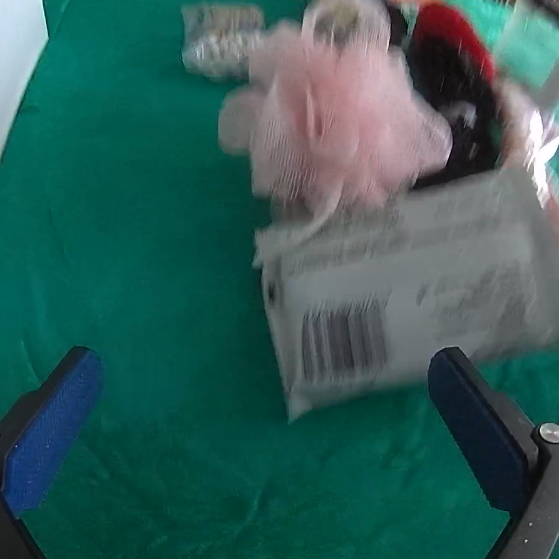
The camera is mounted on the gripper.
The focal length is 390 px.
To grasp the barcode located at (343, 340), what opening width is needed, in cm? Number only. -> 3.2
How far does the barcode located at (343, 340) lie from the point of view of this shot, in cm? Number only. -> 14.1
